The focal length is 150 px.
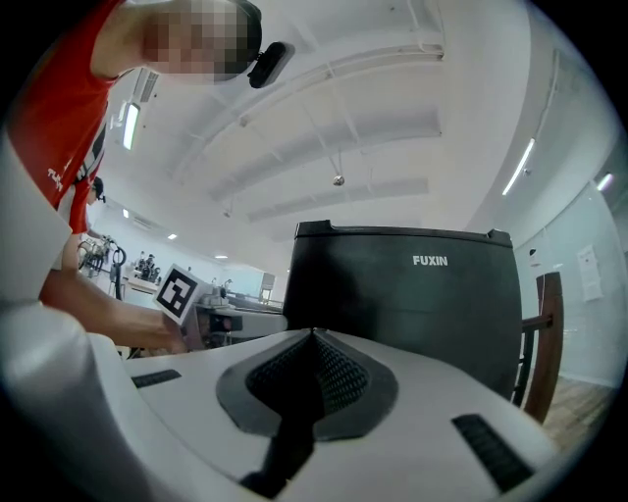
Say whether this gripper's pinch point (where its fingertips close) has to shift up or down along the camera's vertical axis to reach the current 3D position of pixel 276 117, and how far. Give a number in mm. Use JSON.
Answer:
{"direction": "up", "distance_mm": 2290}

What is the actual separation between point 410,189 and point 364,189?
111.7 centimetres

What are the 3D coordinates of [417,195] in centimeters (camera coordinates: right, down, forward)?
(246.8, -137.7, 299.5)

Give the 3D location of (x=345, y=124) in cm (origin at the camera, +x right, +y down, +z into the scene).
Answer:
(51.2, -209.9, 192.9)

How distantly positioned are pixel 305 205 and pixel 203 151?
9.478 feet

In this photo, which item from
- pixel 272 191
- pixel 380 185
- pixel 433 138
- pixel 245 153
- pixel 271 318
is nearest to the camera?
pixel 271 318

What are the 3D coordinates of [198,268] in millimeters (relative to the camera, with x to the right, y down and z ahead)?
(-5388, 707, 5862)

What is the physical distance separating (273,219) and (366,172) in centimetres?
340.2

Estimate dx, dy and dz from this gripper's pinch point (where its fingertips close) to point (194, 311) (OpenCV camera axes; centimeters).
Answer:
(-15.2, 2.5, 5.2)

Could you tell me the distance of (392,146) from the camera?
6.704ft

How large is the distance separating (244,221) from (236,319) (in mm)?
5751

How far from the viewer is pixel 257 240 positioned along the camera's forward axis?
591.9 cm

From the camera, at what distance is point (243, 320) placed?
7.67 inches

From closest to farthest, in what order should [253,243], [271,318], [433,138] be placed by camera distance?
[271,318] → [433,138] → [253,243]

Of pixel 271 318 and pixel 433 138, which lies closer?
pixel 271 318

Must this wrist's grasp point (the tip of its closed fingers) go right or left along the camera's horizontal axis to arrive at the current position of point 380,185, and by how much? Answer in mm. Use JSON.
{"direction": "right", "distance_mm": 1577}

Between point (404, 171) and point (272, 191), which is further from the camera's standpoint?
point (272, 191)

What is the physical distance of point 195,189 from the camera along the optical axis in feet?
11.689

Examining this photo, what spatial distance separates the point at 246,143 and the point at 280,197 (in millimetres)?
1822

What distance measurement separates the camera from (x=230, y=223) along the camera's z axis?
4.974m

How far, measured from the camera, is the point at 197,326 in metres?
0.157

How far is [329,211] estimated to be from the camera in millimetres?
4291

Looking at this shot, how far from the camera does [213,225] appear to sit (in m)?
4.833

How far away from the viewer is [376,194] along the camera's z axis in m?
3.369

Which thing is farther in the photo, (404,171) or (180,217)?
(180,217)

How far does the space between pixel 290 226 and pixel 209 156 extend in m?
3.453

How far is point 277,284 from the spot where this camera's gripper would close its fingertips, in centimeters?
716.7
